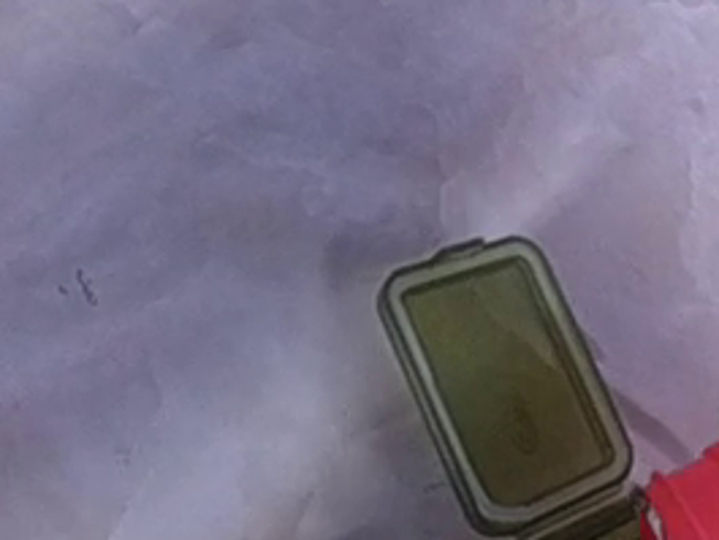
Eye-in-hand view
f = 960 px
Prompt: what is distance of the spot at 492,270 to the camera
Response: 141 millimeters

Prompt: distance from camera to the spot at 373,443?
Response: 147 millimeters

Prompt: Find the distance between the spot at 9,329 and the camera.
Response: 136 millimeters

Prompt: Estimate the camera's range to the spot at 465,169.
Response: 177 millimeters

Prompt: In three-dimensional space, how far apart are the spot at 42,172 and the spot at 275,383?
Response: 51 millimeters

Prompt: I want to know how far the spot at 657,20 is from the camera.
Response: 217 millimeters

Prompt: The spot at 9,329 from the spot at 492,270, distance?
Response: 72 millimeters

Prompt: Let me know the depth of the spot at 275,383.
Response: 146 millimeters

